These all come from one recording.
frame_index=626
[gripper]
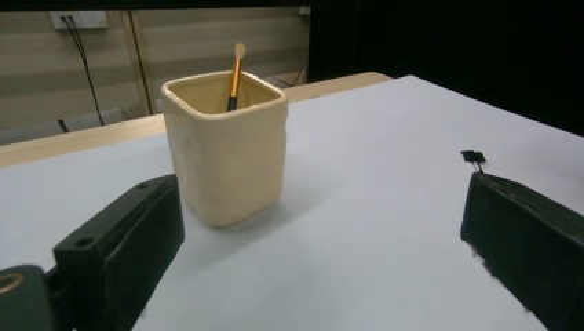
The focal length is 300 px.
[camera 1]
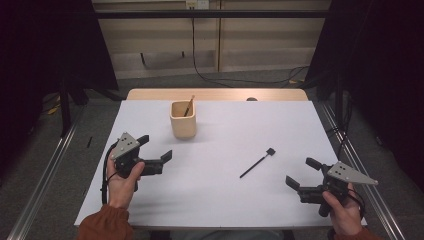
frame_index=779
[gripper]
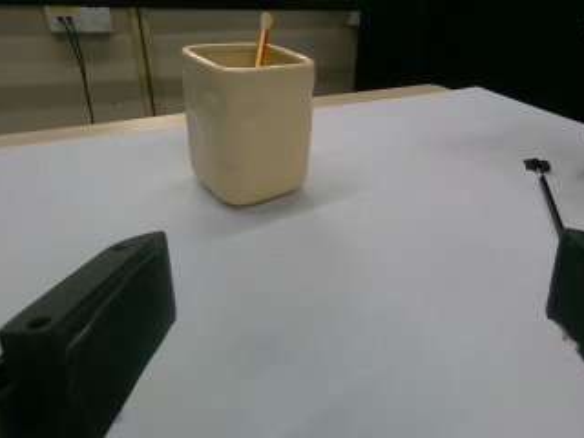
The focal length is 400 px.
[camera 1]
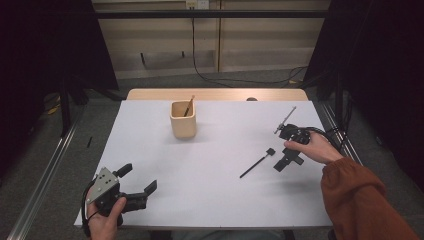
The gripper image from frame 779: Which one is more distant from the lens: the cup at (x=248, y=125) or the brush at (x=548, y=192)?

the brush

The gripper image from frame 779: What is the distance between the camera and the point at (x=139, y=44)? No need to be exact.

54 inches

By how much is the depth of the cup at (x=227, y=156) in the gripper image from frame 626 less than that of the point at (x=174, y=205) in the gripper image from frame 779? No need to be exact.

4 inches

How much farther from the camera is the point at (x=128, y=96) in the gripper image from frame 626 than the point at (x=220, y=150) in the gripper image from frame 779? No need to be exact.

41 inches

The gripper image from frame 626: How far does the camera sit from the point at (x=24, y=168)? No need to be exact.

12 inches

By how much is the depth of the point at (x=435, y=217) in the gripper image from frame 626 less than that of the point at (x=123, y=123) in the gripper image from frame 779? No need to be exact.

9 inches

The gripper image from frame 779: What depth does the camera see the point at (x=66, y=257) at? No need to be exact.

11 inches

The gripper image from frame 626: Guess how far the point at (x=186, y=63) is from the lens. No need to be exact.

56 inches

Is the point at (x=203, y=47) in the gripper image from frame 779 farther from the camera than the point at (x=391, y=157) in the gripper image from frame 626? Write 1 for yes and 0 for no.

0

